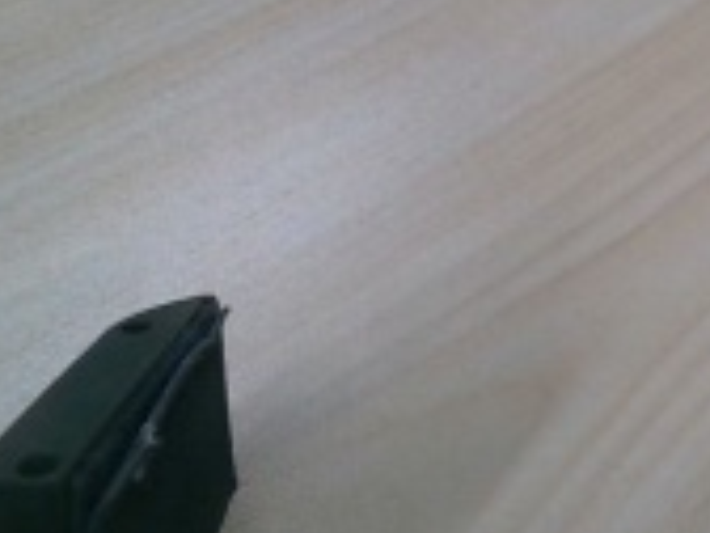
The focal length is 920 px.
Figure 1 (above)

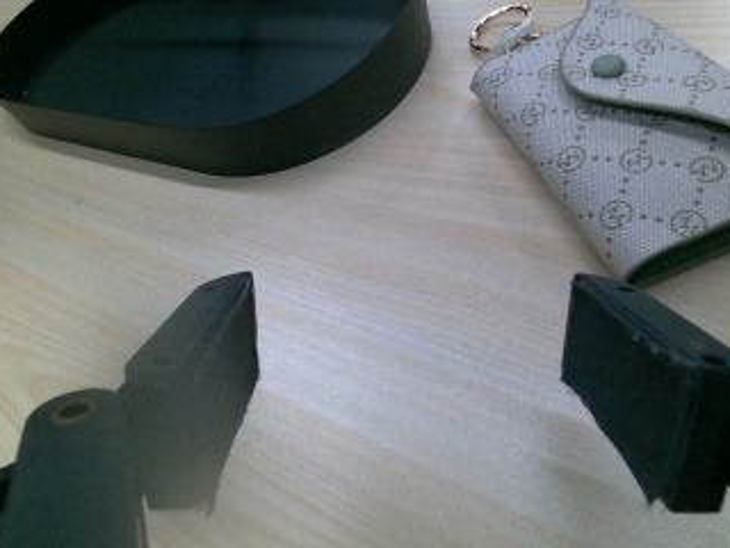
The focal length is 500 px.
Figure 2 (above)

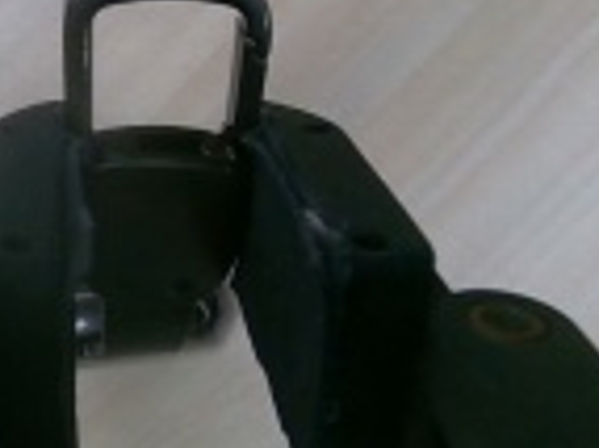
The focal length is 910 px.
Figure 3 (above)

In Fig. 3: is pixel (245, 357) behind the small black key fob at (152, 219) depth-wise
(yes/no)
Yes

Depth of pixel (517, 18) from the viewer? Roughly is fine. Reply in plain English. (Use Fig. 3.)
Roughly 23 cm.

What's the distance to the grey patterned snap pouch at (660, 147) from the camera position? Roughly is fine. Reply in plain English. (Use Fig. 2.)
That's 14 cm.

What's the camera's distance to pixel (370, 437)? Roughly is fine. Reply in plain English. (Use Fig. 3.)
Roughly 9 cm.

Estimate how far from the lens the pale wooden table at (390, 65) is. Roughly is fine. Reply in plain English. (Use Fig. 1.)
Roughly 15 cm.

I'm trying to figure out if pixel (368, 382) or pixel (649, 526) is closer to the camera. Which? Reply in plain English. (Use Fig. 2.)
Pixel (649, 526) is nearer the lens.

